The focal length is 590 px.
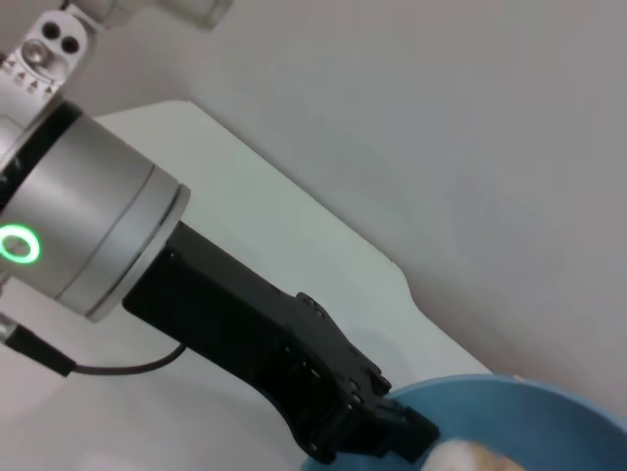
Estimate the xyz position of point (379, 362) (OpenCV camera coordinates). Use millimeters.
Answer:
(44, 92, 436)

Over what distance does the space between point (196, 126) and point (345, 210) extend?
23.4 centimetres

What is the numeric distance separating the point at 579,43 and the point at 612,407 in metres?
0.241

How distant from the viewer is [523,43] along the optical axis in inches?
14.00

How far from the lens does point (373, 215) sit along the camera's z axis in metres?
0.529

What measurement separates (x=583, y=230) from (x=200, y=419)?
0.271m

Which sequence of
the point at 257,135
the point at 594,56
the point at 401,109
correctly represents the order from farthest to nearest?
the point at 257,135 > the point at 401,109 > the point at 594,56

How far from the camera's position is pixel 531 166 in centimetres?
38.3

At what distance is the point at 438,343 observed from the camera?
454 millimetres

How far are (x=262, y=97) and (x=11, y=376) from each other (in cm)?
33.7

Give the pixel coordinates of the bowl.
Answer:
(509, 417)

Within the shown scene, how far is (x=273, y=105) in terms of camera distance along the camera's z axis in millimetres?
583

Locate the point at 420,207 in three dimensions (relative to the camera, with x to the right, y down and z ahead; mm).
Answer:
(81, -24, 477)

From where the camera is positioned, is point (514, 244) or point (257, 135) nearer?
point (514, 244)

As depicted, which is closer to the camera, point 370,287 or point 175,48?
point 370,287

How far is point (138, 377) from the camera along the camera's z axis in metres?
0.409

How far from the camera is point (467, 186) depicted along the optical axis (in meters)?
0.430

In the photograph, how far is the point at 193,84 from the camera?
691mm
